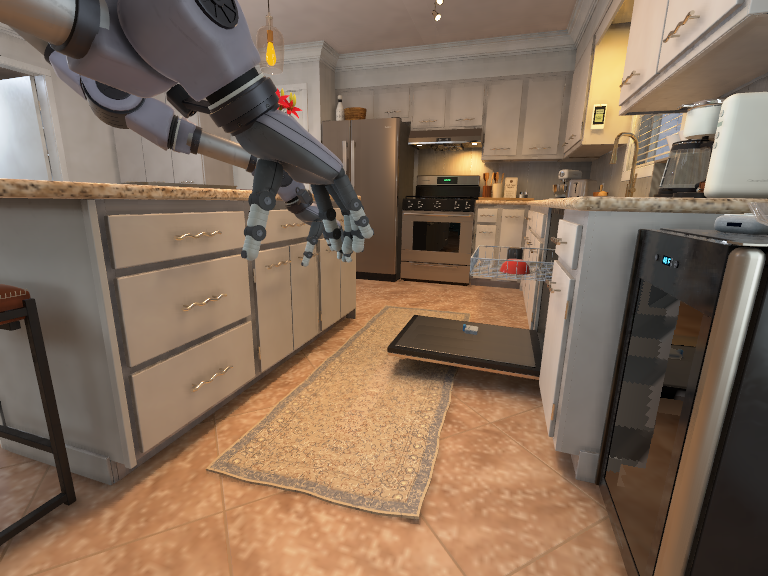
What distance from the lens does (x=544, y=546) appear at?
983mm

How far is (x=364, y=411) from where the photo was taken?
158.7 cm

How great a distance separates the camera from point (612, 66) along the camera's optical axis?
265.3cm

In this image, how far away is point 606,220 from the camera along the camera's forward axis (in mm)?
1046

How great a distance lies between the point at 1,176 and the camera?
4.14 m

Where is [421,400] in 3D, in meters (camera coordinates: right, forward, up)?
(0.171, 1.682, -0.512)

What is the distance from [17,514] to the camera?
105.2 centimetres

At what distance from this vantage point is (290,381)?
1.85m

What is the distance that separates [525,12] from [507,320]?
2.58 meters

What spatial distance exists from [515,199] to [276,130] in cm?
374.5

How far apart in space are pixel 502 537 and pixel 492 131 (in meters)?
3.75

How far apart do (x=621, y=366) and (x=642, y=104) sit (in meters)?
1.35

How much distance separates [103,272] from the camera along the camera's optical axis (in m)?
0.99

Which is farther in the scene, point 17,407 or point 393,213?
point 393,213

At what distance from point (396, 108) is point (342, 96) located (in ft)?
2.20

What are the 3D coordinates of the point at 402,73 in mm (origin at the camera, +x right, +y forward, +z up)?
(200, 4004, 2324)

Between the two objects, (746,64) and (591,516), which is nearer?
(591,516)

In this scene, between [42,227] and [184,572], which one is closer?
[184,572]

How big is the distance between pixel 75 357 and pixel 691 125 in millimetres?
1962

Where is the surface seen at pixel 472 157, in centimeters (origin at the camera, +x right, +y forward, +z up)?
(102.1, 426.2, 150.5)

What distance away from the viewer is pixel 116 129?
429.5 cm

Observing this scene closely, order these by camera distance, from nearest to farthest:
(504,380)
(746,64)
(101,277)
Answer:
1. (101,277)
2. (746,64)
3. (504,380)

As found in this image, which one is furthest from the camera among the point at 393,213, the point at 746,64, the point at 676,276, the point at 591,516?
the point at 393,213
